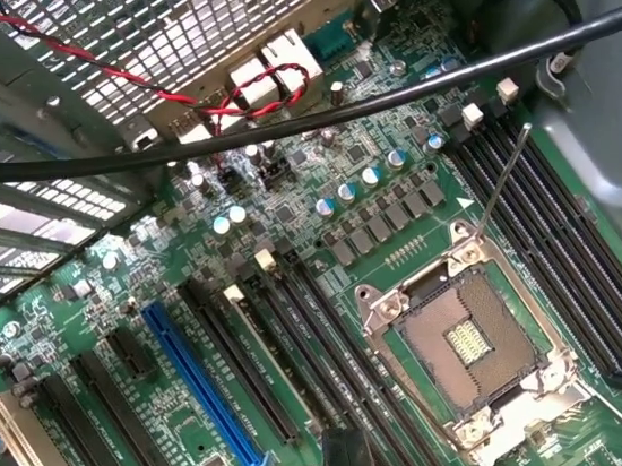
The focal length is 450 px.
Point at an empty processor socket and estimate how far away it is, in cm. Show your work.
Position in the image: (469, 345)
Endpoints: (434, 291), (504, 392)
Size in the image = sqrt((504 - 434)**2 + (392 - 291)**2) = 123 px
Physical size ~ 5.8 cm
Depth = focal length * physical size / size in the image = 450 * 5.8 / 123 = 21.2 cm
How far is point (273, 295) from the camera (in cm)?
21.1
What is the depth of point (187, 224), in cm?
21.7
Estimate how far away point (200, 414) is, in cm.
21.4
